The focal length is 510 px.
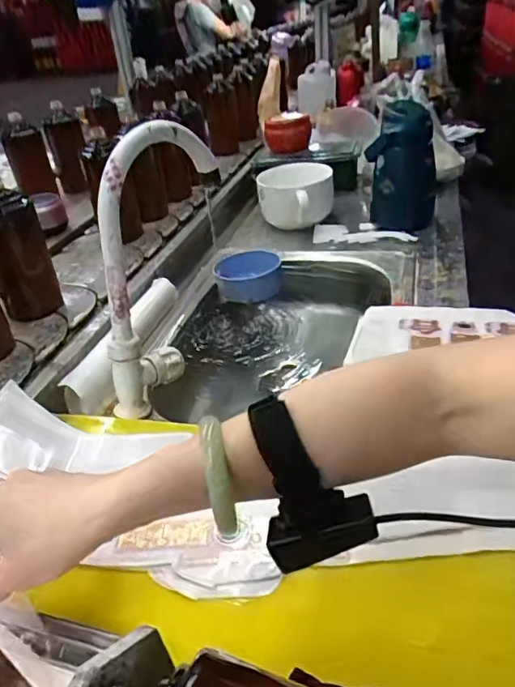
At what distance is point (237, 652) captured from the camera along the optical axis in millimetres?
356

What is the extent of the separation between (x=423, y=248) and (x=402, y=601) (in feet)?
2.04

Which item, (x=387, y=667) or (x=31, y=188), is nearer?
(x=387, y=667)

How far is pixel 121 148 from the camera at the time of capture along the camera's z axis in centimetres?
47.5

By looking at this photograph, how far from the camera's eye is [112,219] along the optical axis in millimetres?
495

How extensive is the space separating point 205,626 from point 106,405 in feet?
0.95

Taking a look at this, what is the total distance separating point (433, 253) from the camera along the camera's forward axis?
2.699 feet

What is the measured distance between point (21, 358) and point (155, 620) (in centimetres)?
40.0

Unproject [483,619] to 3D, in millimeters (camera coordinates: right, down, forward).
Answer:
(151, 185, 340)

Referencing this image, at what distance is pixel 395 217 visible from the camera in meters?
0.95

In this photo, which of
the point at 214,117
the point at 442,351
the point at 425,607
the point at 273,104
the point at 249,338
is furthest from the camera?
the point at 214,117

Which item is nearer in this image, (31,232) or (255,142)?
(31,232)

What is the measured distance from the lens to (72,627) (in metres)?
0.36

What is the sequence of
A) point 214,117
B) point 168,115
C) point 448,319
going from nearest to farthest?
point 448,319, point 168,115, point 214,117

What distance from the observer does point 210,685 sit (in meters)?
0.23

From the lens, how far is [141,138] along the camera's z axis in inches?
19.53

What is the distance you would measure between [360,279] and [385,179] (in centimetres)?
18.9

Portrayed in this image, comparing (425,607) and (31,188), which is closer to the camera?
(425,607)

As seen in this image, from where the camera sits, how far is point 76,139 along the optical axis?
117.1cm

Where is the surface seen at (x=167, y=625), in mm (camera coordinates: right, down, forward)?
(-66, 206, 373)

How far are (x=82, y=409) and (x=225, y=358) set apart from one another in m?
0.20

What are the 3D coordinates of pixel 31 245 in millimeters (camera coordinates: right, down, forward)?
(-308, -133, 691)

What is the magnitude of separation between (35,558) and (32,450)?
0.19 metres
